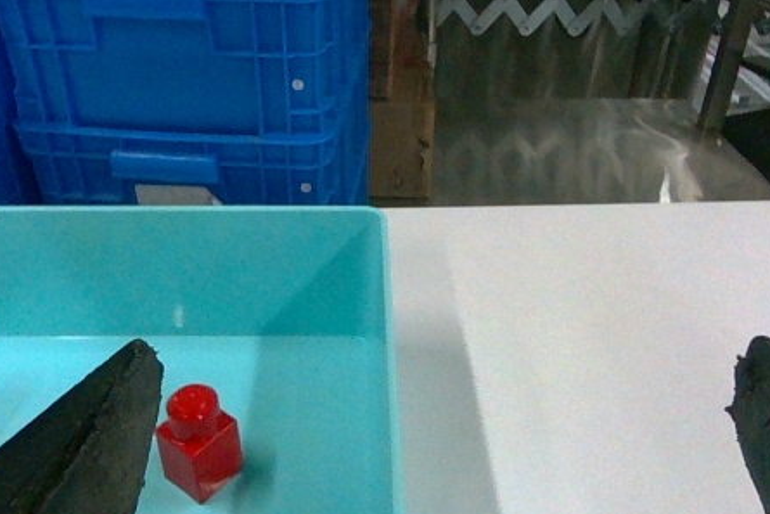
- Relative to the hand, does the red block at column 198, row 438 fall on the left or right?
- left
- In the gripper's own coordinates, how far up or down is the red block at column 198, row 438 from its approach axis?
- down 21.2 cm
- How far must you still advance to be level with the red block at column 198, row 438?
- approximately 16.6 cm
